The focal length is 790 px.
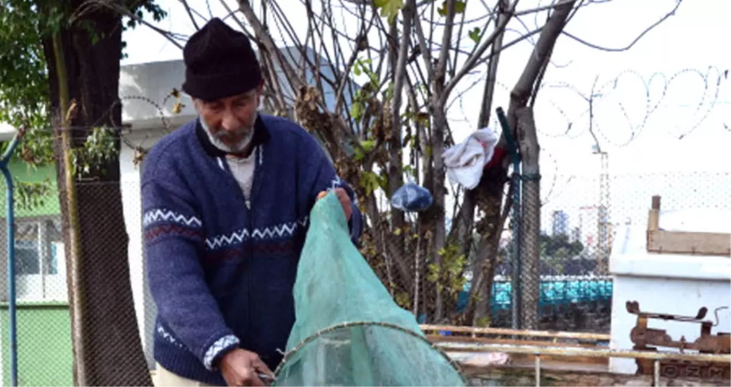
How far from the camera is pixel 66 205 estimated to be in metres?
7.05

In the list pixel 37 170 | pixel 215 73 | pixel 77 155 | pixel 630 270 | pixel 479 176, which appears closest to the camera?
pixel 215 73

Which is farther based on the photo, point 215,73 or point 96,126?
point 96,126

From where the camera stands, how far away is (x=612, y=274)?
4348mm

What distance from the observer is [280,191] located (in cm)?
199

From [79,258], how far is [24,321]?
359 cm

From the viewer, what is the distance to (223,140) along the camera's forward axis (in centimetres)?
192

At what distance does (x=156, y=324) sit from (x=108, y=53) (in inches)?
234

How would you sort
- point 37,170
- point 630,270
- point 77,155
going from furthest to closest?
point 37,170, point 77,155, point 630,270

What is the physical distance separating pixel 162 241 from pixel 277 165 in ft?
1.15

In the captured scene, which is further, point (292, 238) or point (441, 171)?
point (441, 171)

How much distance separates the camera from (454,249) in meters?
5.82

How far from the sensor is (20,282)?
33.2ft

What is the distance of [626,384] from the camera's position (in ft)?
13.2

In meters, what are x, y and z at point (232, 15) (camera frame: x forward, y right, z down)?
(5.59, -0.94, -1.25)

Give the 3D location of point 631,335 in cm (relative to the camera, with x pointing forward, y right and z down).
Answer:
(408, 137, 73)

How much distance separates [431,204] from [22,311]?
6635 millimetres

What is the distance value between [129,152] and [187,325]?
826 cm

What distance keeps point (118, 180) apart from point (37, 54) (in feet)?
4.94

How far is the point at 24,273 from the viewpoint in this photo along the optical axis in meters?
10.2

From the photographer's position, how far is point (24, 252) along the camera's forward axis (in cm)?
1017

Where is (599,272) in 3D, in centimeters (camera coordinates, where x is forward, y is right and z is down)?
(676, 199, 67)

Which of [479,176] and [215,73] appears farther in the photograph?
[479,176]
